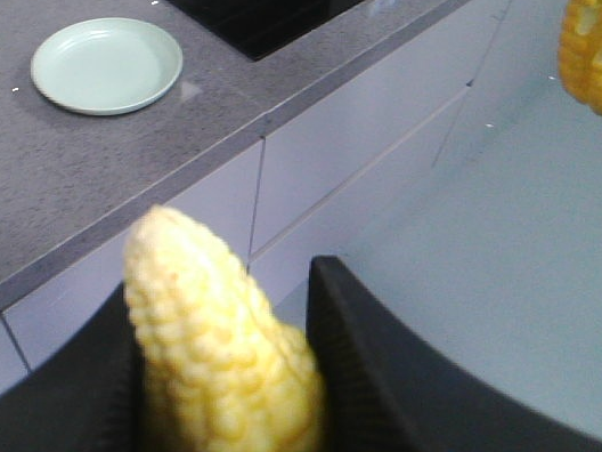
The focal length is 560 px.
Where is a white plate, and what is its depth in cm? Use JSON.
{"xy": [106, 65], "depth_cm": 78.5}
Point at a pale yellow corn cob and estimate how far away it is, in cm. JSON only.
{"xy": [233, 381], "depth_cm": 8.7}
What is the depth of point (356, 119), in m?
0.996
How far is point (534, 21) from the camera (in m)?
1.480
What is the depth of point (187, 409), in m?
0.087
